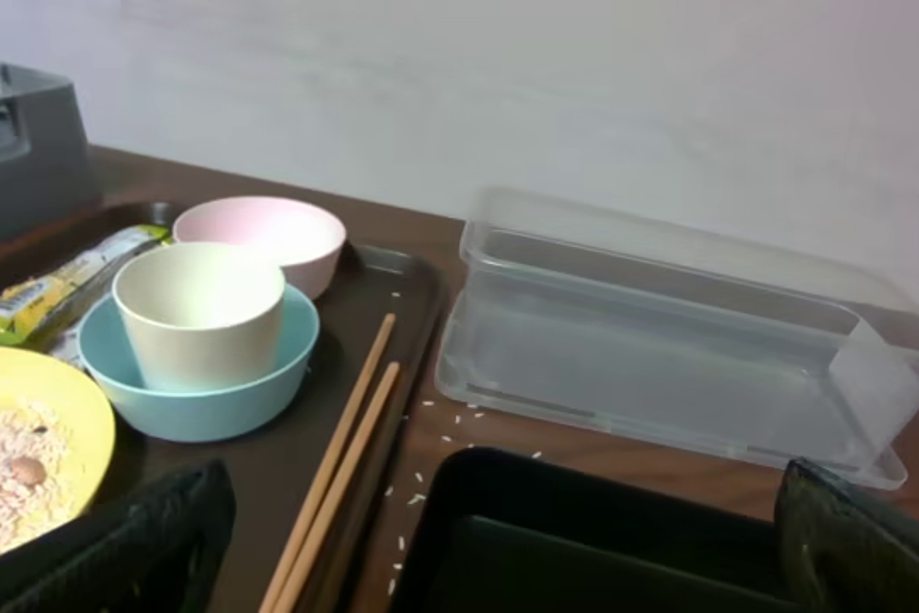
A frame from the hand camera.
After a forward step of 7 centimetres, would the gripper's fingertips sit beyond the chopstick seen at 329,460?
No

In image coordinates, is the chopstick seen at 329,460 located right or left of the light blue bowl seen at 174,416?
Right

